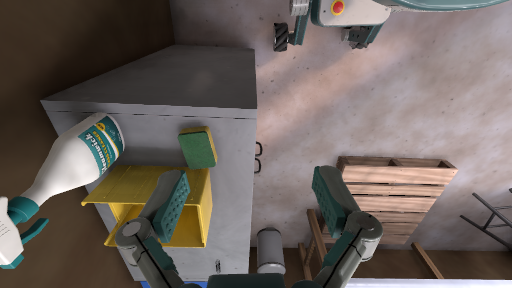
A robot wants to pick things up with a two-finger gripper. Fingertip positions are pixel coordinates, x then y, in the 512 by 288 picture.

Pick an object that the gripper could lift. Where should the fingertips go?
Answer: [[177, 130], [215, 133]]

